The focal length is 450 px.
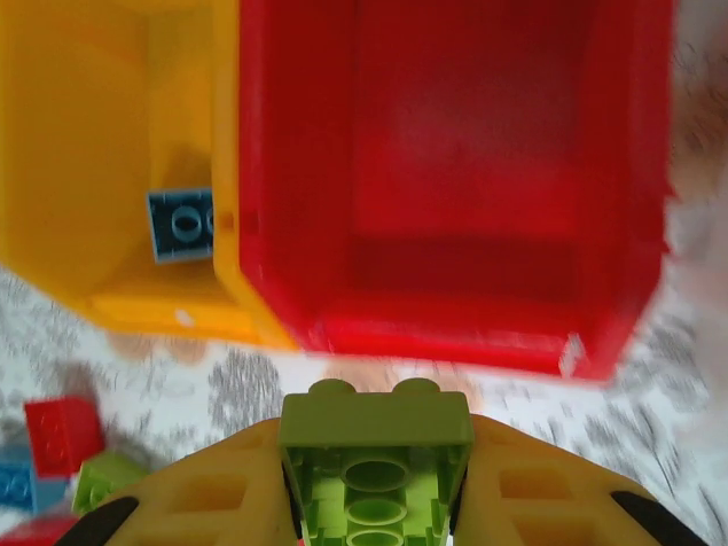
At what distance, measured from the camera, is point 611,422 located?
7.32 inches

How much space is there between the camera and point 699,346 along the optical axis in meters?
0.174

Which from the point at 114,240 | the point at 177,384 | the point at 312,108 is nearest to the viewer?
the point at 312,108

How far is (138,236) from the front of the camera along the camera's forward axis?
0.237 metres

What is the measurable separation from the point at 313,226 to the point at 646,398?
0.152 m

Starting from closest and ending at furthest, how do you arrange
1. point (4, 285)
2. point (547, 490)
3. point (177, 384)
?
point (547, 490) < point (177, 384) < point (4, 285)

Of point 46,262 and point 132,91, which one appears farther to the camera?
point 132,91

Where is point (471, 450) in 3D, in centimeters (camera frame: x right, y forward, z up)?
(1.8, 7.4, -2.9)

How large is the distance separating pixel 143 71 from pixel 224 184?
0.141 meters

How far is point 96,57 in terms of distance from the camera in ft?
0.695

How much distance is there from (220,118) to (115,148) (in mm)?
110

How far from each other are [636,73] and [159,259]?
193mm

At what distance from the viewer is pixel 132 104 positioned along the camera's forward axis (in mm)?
232

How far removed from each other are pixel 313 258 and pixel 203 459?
0.354 ft

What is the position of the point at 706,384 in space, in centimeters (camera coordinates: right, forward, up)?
(13.5, 17.4, -4.4)

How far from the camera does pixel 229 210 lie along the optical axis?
147 mm

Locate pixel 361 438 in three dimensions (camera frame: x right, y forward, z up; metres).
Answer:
(0.000, 0.071, -0.026)

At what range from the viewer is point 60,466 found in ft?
0.870

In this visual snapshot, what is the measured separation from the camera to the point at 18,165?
18.3 cm

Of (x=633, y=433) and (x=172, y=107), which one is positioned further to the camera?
(x=172, y=107)

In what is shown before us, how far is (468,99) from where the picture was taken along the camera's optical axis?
192 millimetres

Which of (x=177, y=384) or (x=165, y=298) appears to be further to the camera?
(x=177, y=384)
